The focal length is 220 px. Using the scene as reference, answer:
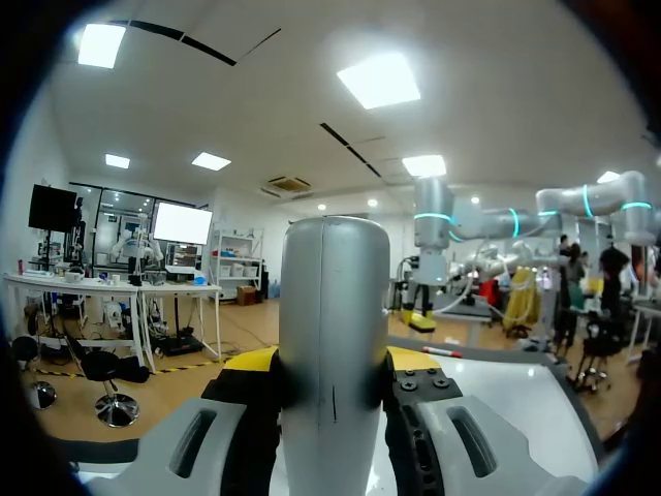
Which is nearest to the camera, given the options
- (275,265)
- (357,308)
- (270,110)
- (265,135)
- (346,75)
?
(357,308)

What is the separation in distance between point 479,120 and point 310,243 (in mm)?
2705

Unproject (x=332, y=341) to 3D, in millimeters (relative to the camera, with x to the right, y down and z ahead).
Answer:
(-1, 31, 76)

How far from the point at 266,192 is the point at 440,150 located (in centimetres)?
376.7

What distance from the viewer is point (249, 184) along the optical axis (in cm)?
424.3

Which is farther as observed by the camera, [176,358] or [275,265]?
[275,265]

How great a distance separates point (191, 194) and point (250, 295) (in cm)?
294.4

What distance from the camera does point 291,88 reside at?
161.8 centimetres

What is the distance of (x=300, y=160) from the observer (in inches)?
127.23

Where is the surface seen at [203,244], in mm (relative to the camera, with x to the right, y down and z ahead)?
(-1363, -121, 1969)

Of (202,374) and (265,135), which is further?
(265,135)

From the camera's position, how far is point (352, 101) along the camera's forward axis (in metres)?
1.820

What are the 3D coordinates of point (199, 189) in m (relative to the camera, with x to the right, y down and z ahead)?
(-3.243, -1.586, 4.321)

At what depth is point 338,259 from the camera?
0.261ft

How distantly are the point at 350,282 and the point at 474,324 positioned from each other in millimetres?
1597

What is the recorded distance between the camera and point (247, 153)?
292.1 centimetres

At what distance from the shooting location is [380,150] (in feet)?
9.115

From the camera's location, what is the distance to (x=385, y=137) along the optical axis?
8.026 ft

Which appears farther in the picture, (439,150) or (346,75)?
(439,150)

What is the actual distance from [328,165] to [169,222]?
8.501 ft

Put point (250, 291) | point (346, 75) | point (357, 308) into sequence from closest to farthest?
point (357, 308) → point (346, 75) → point (250, 291)

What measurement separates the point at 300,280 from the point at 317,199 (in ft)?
17.048

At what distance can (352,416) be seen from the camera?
71 millimetres
